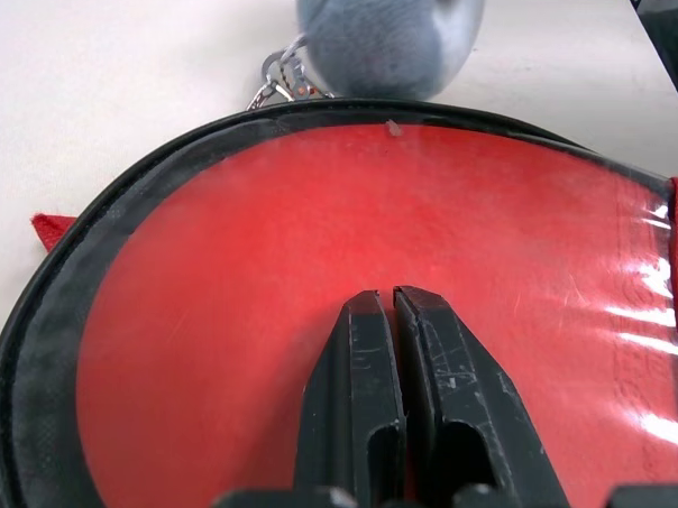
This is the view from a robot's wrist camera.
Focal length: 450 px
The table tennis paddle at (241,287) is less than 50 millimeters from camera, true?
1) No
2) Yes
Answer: 1)
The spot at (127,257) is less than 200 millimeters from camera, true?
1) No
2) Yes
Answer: 2)
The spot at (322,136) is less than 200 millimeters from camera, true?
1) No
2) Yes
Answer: 2)
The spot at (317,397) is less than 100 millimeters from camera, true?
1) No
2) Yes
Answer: 2)
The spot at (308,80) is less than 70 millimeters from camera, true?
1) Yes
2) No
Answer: 2)
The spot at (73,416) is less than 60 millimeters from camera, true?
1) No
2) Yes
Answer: 1)
